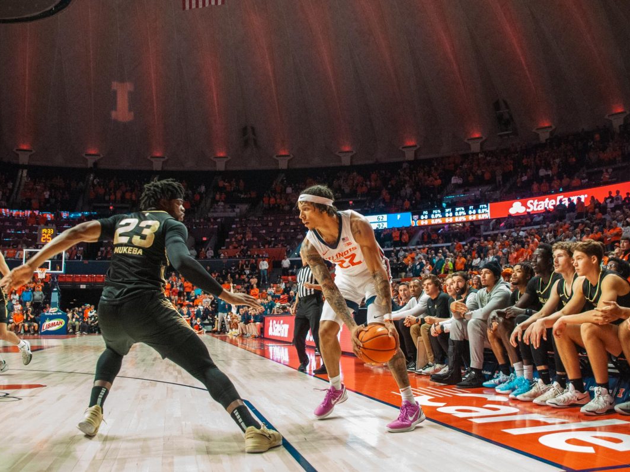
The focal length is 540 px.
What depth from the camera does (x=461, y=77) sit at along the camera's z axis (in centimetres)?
2729

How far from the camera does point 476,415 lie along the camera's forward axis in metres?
4.60

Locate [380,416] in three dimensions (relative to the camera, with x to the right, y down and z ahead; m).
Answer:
(0.57, 1.57, 4.67)

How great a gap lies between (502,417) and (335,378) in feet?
4.75

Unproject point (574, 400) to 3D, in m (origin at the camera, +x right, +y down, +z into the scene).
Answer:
(2.33, 1.48, 4.80)

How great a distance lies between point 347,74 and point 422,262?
12573 mm

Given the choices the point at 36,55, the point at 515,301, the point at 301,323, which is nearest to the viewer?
the point at 515,301

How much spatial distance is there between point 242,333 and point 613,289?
16.3 m

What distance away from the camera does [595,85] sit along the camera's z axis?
26.0 m

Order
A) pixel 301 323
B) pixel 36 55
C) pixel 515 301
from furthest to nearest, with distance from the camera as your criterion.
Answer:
pixel 36 55, pixel 301 323, pixel 515 301

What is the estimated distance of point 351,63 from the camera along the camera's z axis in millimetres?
27446

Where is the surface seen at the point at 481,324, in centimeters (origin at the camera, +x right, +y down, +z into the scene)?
(195, 103, 628)

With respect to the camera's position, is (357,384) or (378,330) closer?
(378,330)

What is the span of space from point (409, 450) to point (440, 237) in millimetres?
22199

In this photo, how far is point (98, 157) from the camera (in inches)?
1293

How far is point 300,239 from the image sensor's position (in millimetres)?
29373

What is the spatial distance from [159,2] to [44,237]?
1237cm

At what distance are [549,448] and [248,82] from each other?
27.4 meters

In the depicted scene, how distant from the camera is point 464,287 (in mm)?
7083

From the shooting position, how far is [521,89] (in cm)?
2691

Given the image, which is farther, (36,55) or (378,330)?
(36,55)

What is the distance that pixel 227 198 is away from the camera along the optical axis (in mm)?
32920

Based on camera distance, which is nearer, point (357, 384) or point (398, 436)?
point (398, 436)
